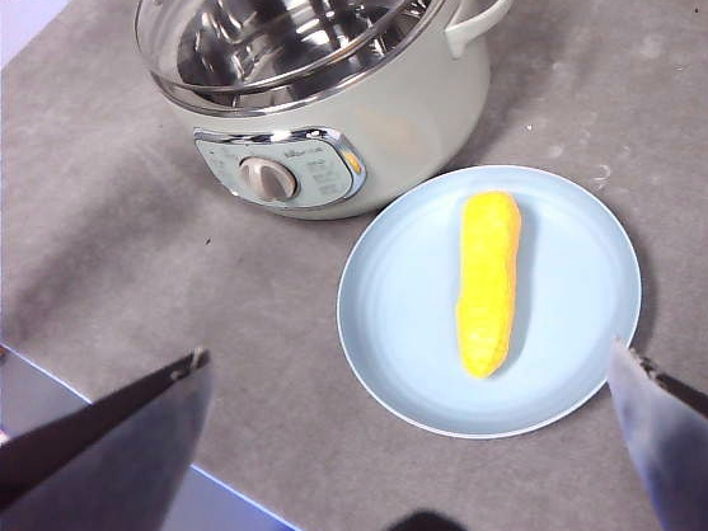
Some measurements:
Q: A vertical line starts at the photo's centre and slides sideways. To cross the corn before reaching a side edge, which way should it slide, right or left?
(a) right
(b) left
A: a
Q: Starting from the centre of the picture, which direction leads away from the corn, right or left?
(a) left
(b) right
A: a
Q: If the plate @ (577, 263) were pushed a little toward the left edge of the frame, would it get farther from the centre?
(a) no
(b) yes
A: a
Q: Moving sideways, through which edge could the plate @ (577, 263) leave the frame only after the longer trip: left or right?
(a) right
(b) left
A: b
